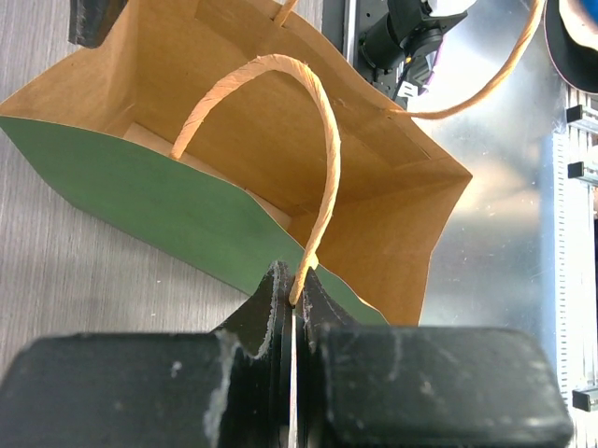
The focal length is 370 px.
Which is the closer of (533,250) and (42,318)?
(42,318)

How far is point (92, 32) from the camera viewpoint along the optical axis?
0.332ft

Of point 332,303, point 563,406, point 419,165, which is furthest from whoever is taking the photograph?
point 419,165

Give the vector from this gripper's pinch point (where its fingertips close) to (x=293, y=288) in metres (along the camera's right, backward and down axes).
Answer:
(0.001, 0.037, 0.001)

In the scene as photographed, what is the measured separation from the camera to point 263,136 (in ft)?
0.97

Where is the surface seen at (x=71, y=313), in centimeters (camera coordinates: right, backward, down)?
(-22.1, -35.1, 8.4)

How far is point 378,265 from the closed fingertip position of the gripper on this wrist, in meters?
0.14

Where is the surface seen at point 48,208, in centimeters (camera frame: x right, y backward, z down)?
(-24.3, -35.0, -1.7)

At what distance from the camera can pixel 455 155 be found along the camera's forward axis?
586mm

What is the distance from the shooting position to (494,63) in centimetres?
64.5

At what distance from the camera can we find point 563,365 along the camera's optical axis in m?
0.65

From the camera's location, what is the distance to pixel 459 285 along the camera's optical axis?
1.861ft

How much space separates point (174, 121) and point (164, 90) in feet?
0.16

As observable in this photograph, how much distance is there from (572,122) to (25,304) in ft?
3.04

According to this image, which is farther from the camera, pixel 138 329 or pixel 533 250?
pixel 533 250

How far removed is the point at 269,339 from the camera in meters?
0.07

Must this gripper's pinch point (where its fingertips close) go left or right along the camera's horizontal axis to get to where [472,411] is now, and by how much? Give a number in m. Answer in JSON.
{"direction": "right", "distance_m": 0.017}

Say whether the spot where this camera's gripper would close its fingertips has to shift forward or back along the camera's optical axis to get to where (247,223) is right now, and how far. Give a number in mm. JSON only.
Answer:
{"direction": "forward", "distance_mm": 28}

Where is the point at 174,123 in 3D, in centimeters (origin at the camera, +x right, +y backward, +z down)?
(-11.5, -33.4, -9.4)

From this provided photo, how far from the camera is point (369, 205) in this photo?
0.32 m

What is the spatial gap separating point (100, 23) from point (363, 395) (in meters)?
0.12

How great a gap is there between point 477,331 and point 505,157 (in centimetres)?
70.7

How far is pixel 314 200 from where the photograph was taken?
14.49 inches

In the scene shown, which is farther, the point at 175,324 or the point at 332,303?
the point at 175,324

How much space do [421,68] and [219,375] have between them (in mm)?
620

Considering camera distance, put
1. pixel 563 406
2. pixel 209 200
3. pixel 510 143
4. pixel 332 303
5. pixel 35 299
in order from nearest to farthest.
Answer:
pixel 563 406 < pixel 332 303 < pixel 209 200 < pixel 35 299 < pixel 510 143

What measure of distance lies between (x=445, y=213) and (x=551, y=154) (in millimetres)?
610
